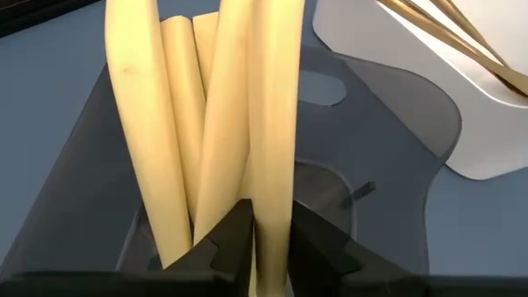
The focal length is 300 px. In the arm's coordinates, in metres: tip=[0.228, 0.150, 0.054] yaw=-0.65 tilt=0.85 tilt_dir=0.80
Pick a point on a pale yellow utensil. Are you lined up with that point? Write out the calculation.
Pale yellow utensil: pixel (274, 128)
Spot straight below the gripper: (265, 211)
Gap right in the picture ~ -0.005 m, after correcting for the viewing angle (in raw pixels, the point is right of the landing spot)
Gap up in the picture ~ 0.009 m
Picture right, in the arm's axes = (cos(yaw), sin(yaw)) = (cos(-0.65), sin(-0.65)) = (0.796, -0.605)
Picture up, in the arm's axes = (-sin(yaw), cos(yaw)) = (0.605, 0.796)
Move = gap right * picture right + gap up * picture up = -0.005 * (0.796, -0.605) + 0.009 * (0.605, 0.796) = (0.001, 0.010) m
Goal = tip + move = (0.228, 0.150) + (0.001, 0.010) = (0.229, 0.160) m
Distance to move = sqrt(0.001**2 + 0.010**2) = 0.010 m
Lined up (within 0.02 m)? 0.010 < 0.02, so yes
